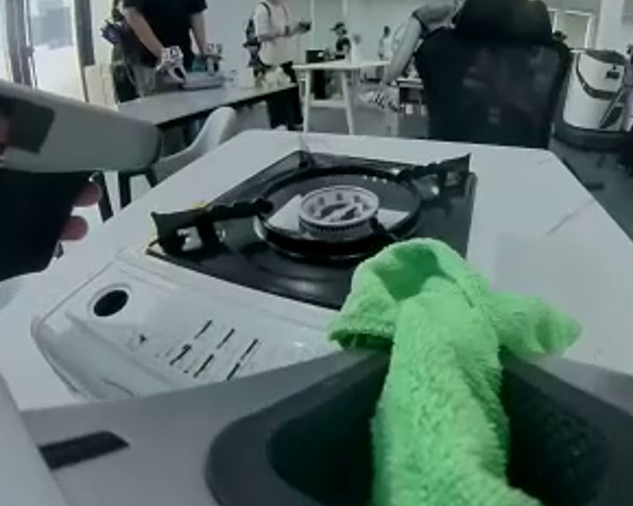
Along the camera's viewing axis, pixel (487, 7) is 32 in out.
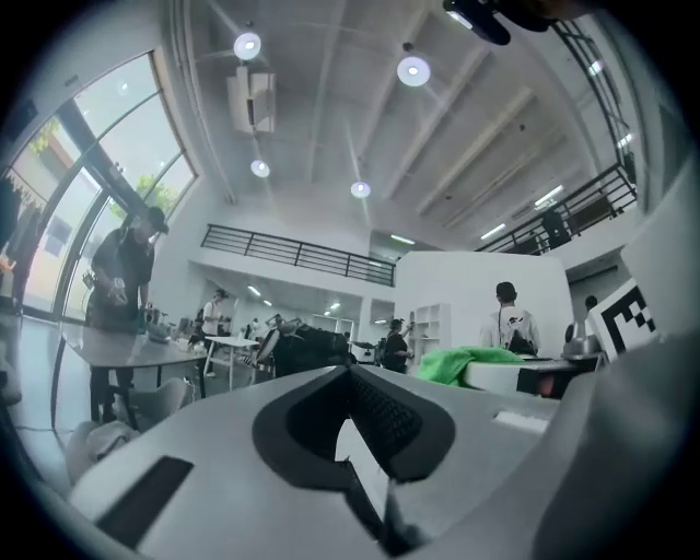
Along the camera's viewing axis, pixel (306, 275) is 173 in out.
